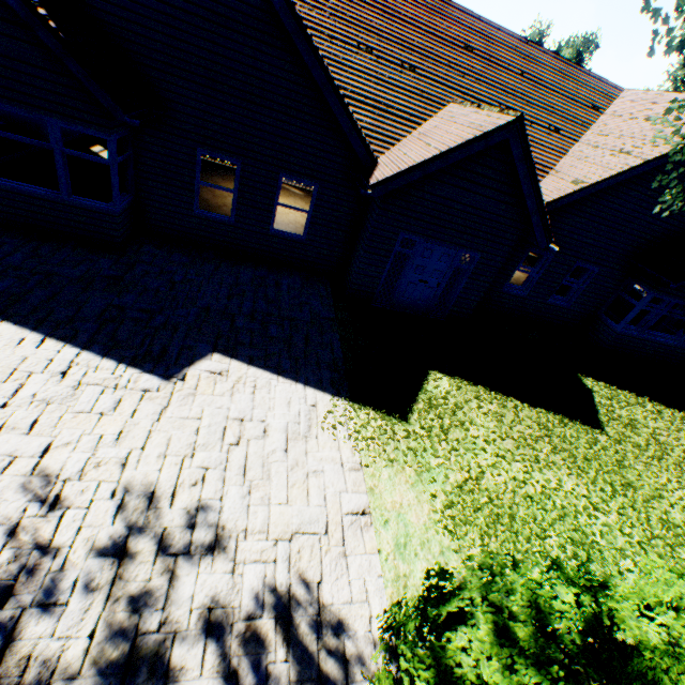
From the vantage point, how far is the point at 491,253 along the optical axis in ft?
31.8

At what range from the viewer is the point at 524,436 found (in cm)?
746

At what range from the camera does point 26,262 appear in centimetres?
708

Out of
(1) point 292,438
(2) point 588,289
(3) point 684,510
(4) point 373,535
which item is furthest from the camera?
(2) point 588,289

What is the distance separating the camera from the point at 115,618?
340cm

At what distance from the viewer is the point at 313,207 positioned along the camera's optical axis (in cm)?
941

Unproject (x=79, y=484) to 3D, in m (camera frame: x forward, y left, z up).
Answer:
(4.22, 3.24, -1.75)

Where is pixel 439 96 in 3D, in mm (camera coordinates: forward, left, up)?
(9922, -2806, 7116)

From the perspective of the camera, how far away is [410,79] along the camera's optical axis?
31.9ft

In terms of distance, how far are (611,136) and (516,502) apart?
11905 millimetres

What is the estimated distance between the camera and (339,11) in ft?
30.9

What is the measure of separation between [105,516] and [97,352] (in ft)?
9.70

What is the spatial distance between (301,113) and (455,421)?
7868mm

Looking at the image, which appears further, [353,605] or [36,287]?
[36,287]

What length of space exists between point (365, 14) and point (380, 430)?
11.4 metres

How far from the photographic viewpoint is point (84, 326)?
621 centimetres

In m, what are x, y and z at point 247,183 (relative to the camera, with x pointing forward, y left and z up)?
(8.89, 2.46, 4.13)

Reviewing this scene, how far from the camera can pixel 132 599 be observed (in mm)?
3541

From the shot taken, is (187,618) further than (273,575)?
No

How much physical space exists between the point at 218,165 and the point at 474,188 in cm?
1345

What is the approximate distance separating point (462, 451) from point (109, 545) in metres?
5.69

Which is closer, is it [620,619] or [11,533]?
[620,619]

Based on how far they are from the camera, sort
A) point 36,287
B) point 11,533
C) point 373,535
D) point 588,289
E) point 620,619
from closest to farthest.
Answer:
1. point 620,619
2. point 11,533
3. point 373,535
4. point 36,287
5. point 588,289
